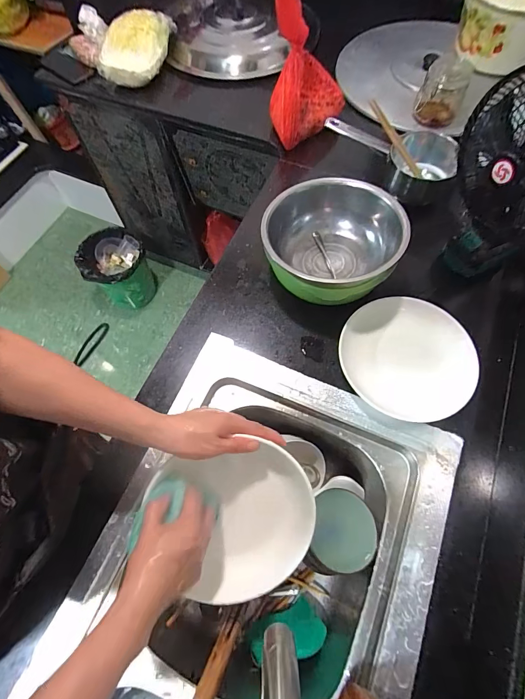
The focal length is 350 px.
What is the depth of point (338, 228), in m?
0.553
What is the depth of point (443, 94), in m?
0.706
